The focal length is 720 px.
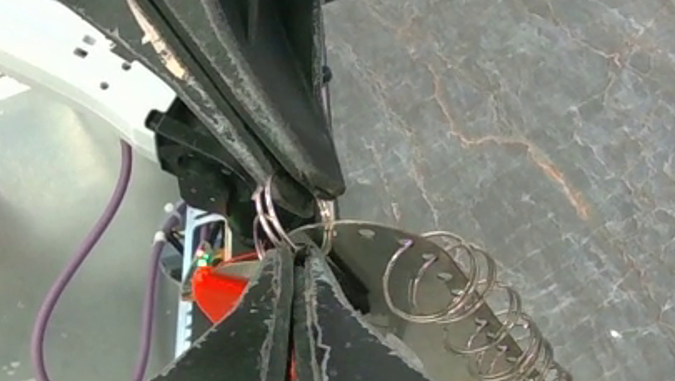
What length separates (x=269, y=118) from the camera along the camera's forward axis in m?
0.157

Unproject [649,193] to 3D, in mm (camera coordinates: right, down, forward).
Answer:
(195, 2, 462)

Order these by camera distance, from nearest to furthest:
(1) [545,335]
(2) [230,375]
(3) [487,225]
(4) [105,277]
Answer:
1. (2) [230,375]
2. (1) [545,335]
3. (3) [487,225]
4. (4) [105,277]

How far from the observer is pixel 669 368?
403 mm

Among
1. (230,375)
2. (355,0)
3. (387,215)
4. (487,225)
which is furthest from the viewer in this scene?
(355,0)

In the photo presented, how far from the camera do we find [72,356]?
550 millimetres

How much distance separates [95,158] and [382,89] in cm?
28.0

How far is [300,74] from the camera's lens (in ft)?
0.597

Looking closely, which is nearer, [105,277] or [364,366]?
[364,366]

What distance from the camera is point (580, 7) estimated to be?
56.4 centimetres

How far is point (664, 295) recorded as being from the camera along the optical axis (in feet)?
1.395

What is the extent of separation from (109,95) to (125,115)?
0.054ft

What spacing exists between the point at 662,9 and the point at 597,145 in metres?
0.128

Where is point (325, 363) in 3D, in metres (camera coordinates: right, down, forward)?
(-0.002, 0.021, 0.086)

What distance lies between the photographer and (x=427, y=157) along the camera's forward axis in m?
0.537

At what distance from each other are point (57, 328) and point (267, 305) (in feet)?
1.705

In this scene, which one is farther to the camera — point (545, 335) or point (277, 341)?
point (545, 335)

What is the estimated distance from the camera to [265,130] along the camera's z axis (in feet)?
0.517

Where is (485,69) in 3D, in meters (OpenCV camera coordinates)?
(0.114, -0.094, 0.564)

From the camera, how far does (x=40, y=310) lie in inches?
23.06

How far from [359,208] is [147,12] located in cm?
38.8

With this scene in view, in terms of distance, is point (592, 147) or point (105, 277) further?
point (105, 277)

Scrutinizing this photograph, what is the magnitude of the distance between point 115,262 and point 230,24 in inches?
18.52
